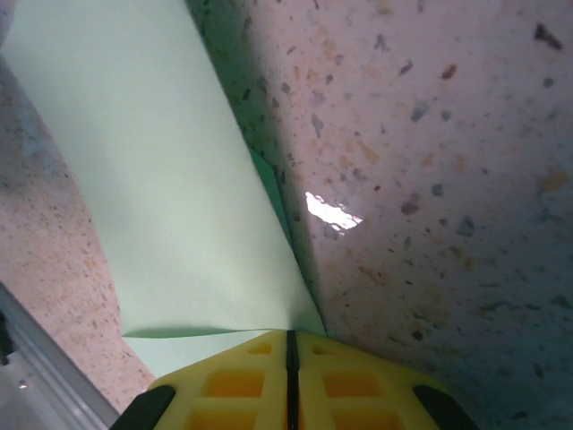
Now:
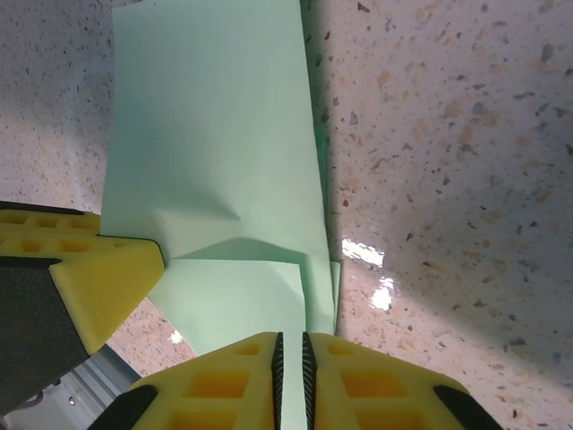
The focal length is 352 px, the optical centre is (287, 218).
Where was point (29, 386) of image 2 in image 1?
moved
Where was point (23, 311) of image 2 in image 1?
out of view
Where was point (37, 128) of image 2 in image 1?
out of view
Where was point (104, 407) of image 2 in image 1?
[60, 400]
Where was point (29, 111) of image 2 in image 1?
out of view
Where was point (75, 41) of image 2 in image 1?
out of view
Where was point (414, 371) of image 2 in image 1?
on the gripper
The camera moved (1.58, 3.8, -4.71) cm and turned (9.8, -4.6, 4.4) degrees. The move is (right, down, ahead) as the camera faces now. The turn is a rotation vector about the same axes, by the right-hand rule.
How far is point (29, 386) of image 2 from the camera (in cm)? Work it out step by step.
Same point in image 1: it moved, so can't triangulate
Depth by eye ≈ 11.0 cm
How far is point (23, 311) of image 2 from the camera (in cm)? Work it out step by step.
Same point in image 1: out of view, so can't triangulate
Depth by eye ≈ 10.2 cm
